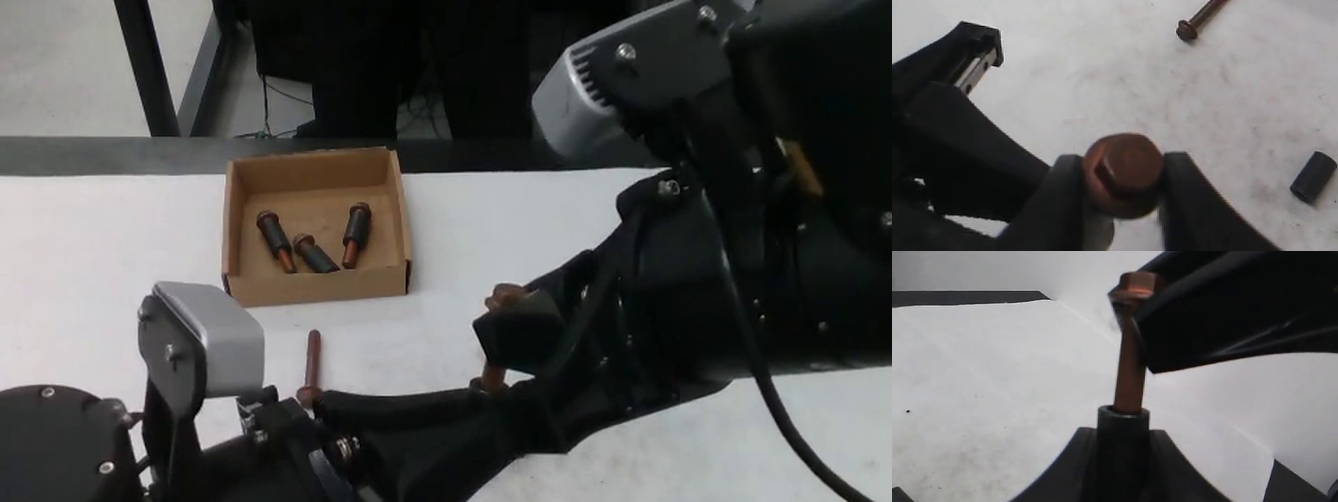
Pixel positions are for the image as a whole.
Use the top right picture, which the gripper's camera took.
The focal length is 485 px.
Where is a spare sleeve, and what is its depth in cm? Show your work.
Position in the image: (1313, 177)
Opposite edges: (1299, 199), (1328, 155)
Span in pixels = √((1328 − 1299)² + (199 − 155)²) = 53 px
Real span ≈ 3.7 cm
Depth = focal length × real span ÷ span in pixels = 485 × 3.7 ÷ 53 = 33.9 cm
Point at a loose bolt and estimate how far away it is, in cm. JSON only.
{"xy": [1206, 9], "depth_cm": 41.9}
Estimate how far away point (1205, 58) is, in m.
0.410
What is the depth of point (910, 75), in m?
0.185
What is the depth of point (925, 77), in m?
0.189
